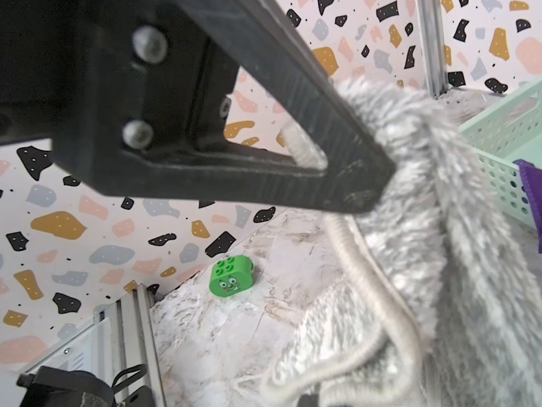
Operator: From the camera's point of view, which is nearer: pixel (267, 319) or pixel (111, 182)?
Robot: Pixel (111, 182)
Operator: Seen from the camera, which is farther off, pixel (391, 37) or pixel (136, 55)?
Robot: Pixel (391, 37)
Operator: Compute the depth of pixel (27, 386) in camera coordinates.
Robot: ~28 centimeters
Operator: How far off is pixel (204, 334) from whoever took this picture?
Robot: ~46 centimeters
Operator: Camera distance of pixel (169, 327)?
Robot: ~50 centimeters
Operator: Now find how far pixel (111, 182) is from pixel (169, 327).
Robot: ~46 centimeters
Operator: Could you work out the distance between pixel (391, 37) and pixel (267, 319)?
Robot: ~56 centimeters
